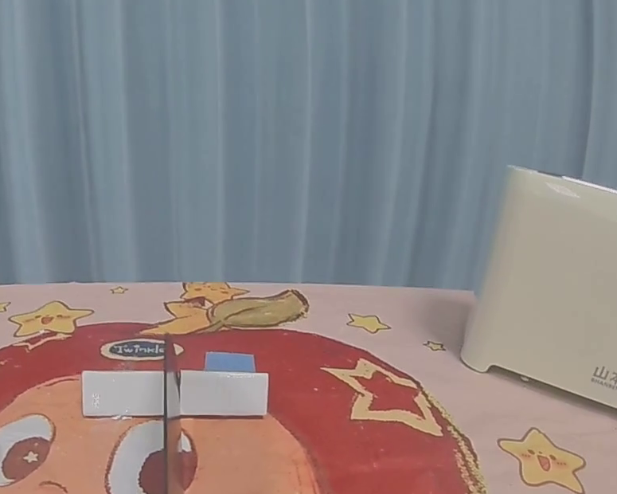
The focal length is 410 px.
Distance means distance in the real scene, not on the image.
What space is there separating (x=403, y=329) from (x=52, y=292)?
1.214 ft

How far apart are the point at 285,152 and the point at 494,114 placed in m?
0.524

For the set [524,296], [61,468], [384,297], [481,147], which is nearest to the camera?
[61,468]

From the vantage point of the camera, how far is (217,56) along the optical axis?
845 millimetres

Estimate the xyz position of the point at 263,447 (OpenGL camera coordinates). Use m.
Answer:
(-0.020, -0.111, -0.216)

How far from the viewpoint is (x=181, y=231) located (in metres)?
0.919

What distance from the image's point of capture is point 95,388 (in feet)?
0.698

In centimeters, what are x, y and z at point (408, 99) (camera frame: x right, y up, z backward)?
(23.1, 32.7, -96.3)

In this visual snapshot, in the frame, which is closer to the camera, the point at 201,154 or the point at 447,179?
the point at 201,154

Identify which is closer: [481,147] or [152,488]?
[152,488]

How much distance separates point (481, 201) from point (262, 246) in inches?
22.22

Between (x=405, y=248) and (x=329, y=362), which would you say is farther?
(x=405, y=248)

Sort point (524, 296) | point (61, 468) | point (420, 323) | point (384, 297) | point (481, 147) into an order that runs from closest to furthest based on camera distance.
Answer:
1. point (61, 468)
2. point (524, 296)
3. point (420, 323)
4. point (384, 297)
5. point (481, 147)

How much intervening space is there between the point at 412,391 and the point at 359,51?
2.706 ft

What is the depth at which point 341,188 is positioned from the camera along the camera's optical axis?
0.994 metres

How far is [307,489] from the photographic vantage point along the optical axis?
19.0cm

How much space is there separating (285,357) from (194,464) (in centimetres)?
13.6

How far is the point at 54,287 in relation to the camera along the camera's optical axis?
16.04 inches

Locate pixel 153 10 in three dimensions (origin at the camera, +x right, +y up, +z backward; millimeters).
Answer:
(-281, 508, -796)

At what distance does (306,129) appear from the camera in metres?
0.919

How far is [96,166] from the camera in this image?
33.37 inches

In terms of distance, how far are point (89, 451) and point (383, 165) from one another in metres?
0.904

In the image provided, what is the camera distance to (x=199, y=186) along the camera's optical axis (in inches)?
35.49
